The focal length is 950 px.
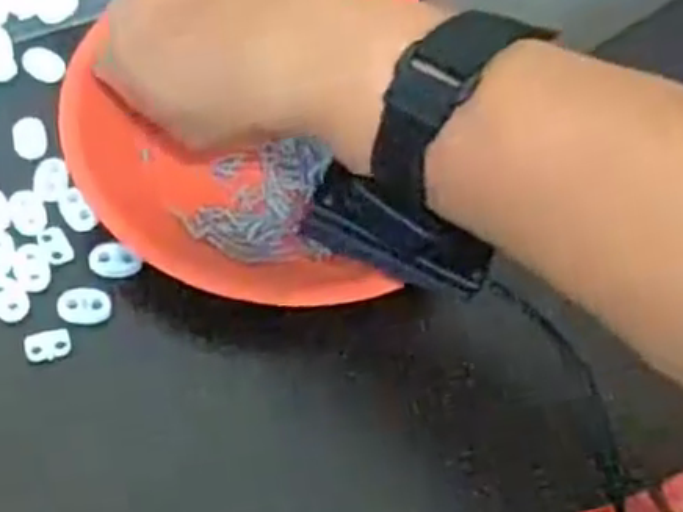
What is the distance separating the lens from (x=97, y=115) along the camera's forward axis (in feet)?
1.360

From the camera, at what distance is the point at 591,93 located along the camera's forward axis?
12.94 inches

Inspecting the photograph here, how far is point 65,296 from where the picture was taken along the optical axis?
38.9cm

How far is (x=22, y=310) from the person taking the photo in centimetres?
38.7

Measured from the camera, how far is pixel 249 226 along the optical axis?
0.422 m

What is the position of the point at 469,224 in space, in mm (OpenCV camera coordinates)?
(42, -11, 339)

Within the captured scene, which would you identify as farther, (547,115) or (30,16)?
(30,16)

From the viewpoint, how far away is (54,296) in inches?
15.46

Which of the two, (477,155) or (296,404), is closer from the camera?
(477,155)

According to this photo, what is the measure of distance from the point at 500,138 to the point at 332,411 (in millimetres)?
132

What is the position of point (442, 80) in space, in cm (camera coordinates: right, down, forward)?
(3.2, -5.7, 32.4)

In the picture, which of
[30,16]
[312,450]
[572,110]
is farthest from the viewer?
[30,16]

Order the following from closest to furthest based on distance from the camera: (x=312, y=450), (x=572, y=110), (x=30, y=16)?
(x=572, y=110)
(x=312, y=450)
(x=30, y=16)

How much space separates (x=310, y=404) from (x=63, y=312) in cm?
11.0

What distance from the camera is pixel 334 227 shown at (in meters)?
0.373

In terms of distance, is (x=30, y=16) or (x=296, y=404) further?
(x=30, y=16)

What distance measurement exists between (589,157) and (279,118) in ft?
0.351

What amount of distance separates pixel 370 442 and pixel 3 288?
0.542ft

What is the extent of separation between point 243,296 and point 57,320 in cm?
7.9

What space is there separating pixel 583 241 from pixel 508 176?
0.032 m

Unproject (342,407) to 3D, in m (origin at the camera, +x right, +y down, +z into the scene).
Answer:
(-0.001, 0.062, 0.396)

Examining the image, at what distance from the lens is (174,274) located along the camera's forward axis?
1.297ft

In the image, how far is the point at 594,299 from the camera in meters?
0.330
